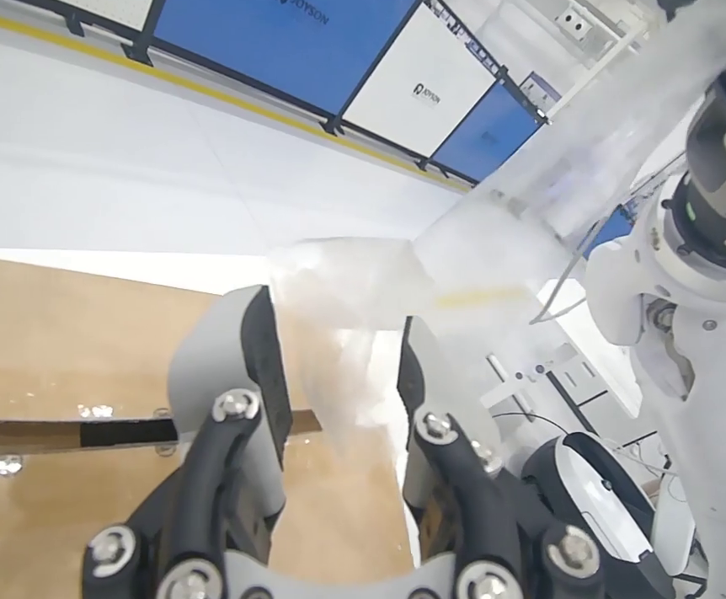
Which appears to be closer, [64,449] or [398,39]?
[64,449]

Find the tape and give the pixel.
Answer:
(348,302)

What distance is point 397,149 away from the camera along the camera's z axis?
374.0 cm

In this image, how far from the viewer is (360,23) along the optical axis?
255.9cm

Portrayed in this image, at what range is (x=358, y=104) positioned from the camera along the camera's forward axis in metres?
3.085

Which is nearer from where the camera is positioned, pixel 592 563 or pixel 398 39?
pixel 592 563

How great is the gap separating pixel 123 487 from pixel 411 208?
126.19 inches

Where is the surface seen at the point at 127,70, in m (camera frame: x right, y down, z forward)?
(-1.121, -1.096, 1.869)

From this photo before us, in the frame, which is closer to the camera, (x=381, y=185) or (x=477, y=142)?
(x=381, y=185)

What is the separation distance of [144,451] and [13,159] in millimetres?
1476

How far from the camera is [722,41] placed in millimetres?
118

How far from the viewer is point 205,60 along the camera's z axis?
2233mm

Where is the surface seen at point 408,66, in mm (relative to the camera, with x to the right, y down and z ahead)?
(326, -1705, 3040)

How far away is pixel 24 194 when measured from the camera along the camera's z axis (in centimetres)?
111.7

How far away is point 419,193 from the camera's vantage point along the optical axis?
140.48 inches

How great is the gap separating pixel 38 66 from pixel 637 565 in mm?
2943

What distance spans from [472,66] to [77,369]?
12.696 ft

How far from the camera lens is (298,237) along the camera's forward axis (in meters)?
1.970
